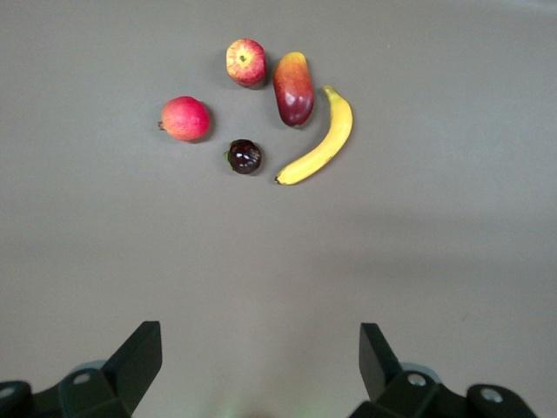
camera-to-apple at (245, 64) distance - 21 inches
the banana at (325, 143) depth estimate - 23 inches
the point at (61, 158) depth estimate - 25 inches
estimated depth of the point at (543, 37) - 23 inches
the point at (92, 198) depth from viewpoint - 26 inches
